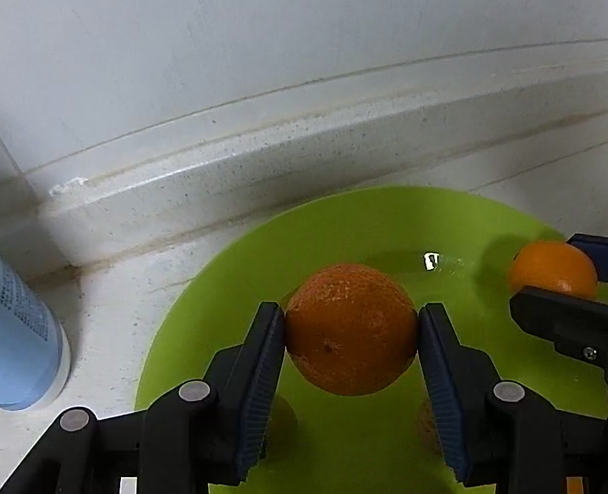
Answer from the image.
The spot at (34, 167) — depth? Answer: 17.3cm
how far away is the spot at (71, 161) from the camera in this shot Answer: 17.9cm
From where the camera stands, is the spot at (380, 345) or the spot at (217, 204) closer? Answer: The spot at (380, 345)
